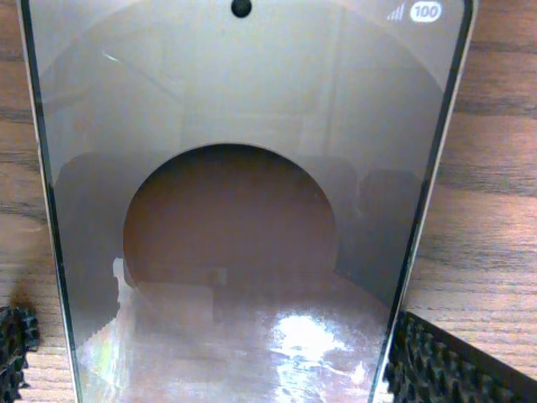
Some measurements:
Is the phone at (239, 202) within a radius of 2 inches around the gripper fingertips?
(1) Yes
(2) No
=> 1
